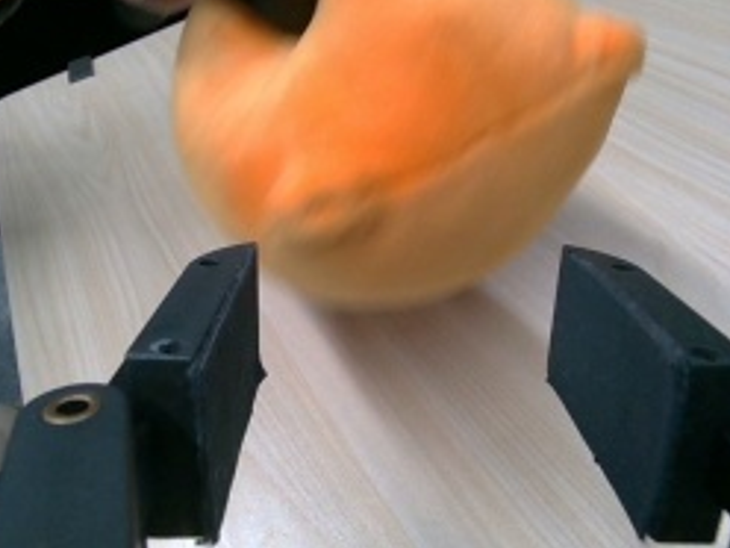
The picture puts pixel x=278, y=207 at a depth of 15.5 centimeters.
Of the toy located at x=398, y=128 and pixel x=387, y=449, the one sitting further away is pixel x=387, y=449.
Relative to the camera, pixel x=616, y=190 sits at a depth of 28.4 centimeters.
From where the picture was taken, pixel x=422, y=269 is about 16.5 centimeters away.
In this image, the depth of pixel x=407, y=190 is roughly 15.1 centimeters.
In this image, the depth of pixel x=484, y=81 is roughly 15.4 centimeters.
